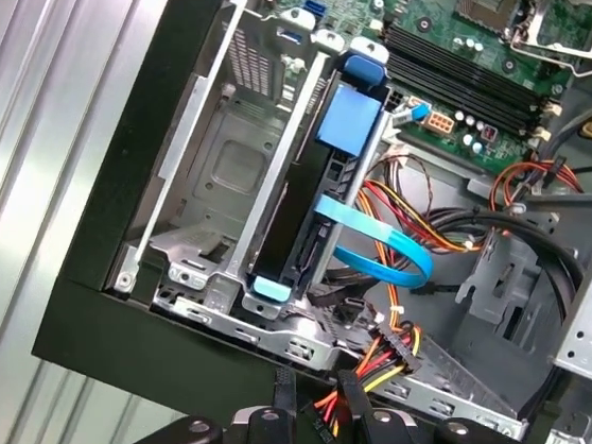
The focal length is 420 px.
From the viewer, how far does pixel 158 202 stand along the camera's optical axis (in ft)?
0.565

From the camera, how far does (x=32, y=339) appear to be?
0.339 meters

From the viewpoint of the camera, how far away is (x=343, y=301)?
0.282 meters

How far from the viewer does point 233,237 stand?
1.109 feet

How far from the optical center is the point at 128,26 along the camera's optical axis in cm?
33.2

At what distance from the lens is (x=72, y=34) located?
0.329 metres

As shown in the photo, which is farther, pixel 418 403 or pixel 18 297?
pixel 18 297

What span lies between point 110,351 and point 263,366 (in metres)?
0.063

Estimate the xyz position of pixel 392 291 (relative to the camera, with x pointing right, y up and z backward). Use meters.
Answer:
(0.062, -0.045, -0.273)

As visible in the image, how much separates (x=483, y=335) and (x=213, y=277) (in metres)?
0.222

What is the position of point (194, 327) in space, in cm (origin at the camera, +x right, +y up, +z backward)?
(-4.3, -4.4, -17.5)

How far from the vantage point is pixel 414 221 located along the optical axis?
273mm

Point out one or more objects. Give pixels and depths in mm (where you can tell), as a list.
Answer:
- disk (309, 194): 191 mm
- motherboard (481, 41): 332 mm
- drive cage (215, 169): 336 mm
- light-blue cable (380, 238)

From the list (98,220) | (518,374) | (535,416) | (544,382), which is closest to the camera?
(98,220)

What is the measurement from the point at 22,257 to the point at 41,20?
0.189 m

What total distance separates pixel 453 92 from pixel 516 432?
24.0 cm

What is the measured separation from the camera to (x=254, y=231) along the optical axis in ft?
0.624

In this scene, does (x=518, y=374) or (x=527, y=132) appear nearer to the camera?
(x=518, y=374)
